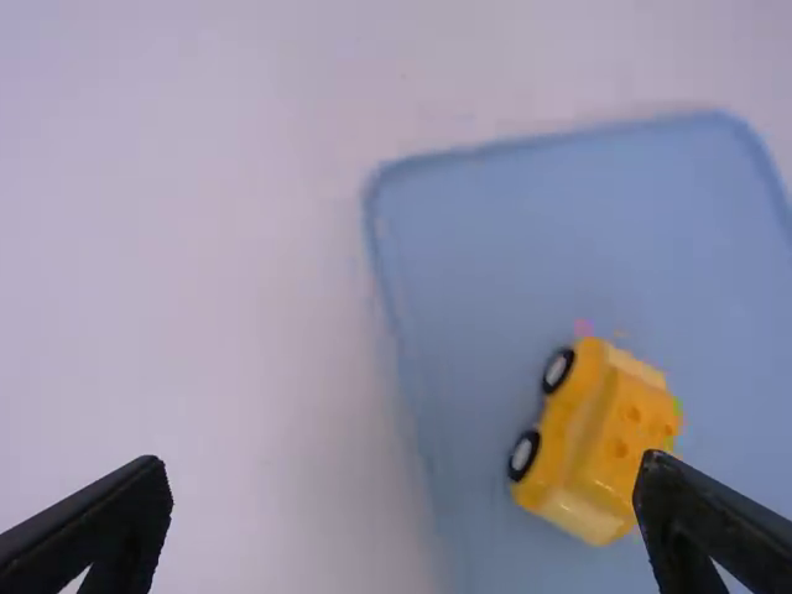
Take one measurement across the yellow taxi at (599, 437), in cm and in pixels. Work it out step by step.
Real size ≈ 8.6 cm
Endpoints: (555, 525), (638, 361)
Size in pixels = √((638 - 555)² + (525 - 361)²) = 184 px
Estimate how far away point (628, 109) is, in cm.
31.4
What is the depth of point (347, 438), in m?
0.26
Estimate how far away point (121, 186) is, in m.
0.27
